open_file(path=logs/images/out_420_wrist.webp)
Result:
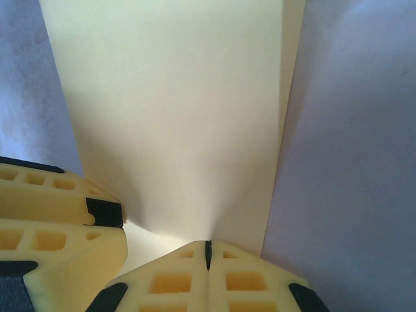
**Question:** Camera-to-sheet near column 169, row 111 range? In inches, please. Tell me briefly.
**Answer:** 3.7in, roughly.

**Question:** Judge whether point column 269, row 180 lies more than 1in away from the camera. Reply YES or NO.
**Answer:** YES

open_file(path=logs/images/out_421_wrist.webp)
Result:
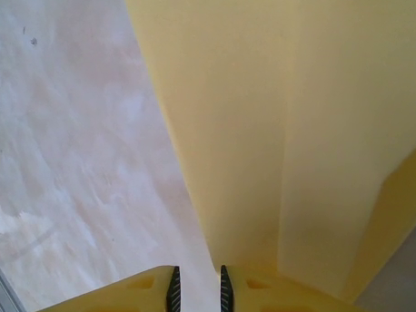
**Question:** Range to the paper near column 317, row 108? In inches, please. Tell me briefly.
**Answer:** It's about 3.2in away.

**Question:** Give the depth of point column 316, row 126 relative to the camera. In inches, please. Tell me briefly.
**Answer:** Around 3.2in.

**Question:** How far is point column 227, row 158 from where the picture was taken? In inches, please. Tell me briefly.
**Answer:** Depth: 4.0in.

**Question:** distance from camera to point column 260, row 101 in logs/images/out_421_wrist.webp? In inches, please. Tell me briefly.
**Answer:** Around 3.6in.

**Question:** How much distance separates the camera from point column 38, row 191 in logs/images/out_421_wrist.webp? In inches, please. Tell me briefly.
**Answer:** That's 7.2in.

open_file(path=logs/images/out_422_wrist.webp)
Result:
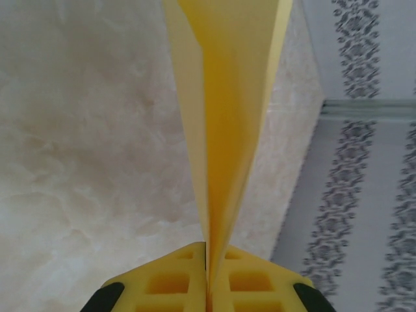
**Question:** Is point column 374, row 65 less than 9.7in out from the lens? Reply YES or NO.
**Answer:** NO

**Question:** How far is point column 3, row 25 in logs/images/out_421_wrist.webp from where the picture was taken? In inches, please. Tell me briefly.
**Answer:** Depth: 6.7in.

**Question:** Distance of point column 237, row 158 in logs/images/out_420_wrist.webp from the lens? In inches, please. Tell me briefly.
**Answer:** 3.2in.

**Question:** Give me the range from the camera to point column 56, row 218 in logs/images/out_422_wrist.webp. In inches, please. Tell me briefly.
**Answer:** Close to 6.8in.

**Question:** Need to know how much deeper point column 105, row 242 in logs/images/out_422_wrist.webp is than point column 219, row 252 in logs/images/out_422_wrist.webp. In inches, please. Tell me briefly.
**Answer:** 5.4in more distance.

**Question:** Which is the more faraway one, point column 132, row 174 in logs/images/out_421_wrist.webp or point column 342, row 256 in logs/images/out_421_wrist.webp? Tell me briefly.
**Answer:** Point column 132, row 174 in logs/images/out_421_wrist.webp, by depth.

